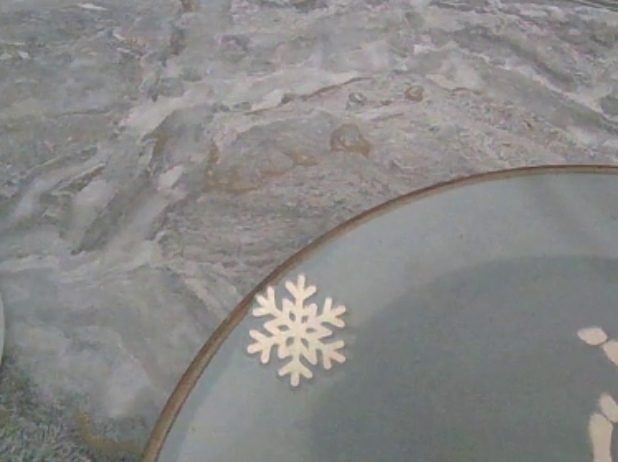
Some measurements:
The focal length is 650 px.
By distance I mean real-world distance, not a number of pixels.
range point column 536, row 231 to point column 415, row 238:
3.3 cm
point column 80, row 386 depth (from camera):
16.7 cm
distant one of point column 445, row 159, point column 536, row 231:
point column 445, row 159
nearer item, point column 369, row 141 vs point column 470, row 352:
point column 470, row 352
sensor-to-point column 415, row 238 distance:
16.9 cm
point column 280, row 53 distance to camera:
25.5 cm
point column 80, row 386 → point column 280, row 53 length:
14.8 cm
